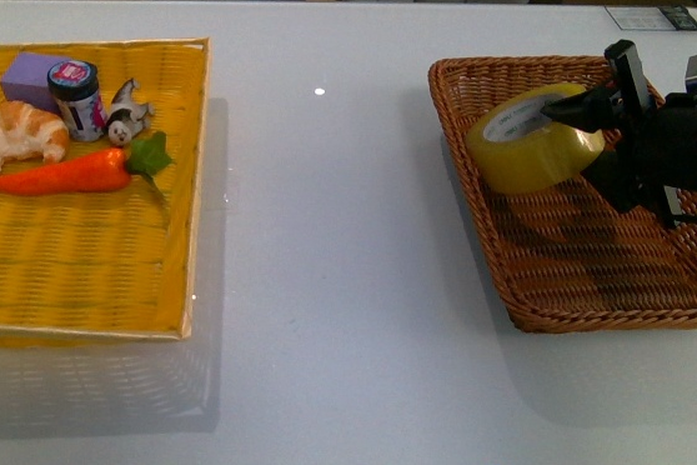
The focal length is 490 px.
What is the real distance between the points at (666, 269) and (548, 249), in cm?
10.9
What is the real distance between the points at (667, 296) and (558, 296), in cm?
10.3
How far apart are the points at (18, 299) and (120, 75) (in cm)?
30.5
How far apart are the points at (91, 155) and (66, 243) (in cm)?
9.5
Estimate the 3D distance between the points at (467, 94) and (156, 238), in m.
0.405
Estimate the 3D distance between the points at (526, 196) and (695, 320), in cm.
18.7
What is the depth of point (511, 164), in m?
0.460
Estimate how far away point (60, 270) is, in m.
0.482
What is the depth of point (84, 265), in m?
0.475
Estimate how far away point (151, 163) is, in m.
0.516
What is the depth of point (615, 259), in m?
0.468
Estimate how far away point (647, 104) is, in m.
0.357
